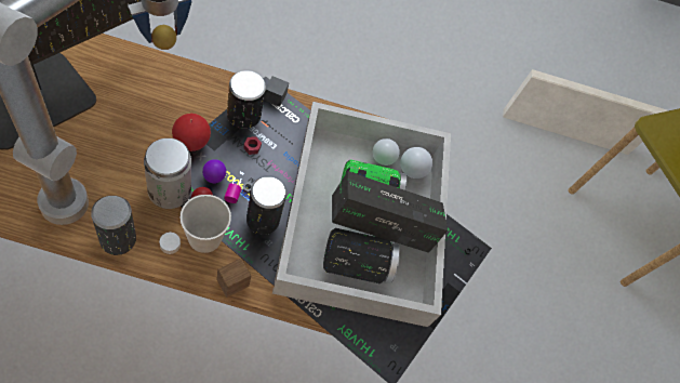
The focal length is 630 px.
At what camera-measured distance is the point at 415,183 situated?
4.443 ft

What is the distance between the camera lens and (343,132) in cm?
137.2

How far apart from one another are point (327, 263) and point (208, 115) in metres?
0.429

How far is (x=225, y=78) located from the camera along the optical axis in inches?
54.84

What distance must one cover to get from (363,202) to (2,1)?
2.119 ft

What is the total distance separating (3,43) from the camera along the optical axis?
2.401 ft

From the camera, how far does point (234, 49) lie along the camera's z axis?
8.113 ft

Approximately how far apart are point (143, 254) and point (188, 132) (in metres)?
0.251

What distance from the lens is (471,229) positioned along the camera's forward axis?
7.525 ft

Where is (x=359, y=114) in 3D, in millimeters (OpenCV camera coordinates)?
(41, -162, 1322)

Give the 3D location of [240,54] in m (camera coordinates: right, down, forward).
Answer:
(-0.393, -0.541, 2.466)

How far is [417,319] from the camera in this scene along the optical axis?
3.886ft

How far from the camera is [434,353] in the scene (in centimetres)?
204.9

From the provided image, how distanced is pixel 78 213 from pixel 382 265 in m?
0.568

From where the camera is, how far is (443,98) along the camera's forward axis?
100.80 inches

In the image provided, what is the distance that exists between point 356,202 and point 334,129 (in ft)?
0.940

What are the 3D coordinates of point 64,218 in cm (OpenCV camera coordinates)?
(-50.3, 4.9, 113.6)
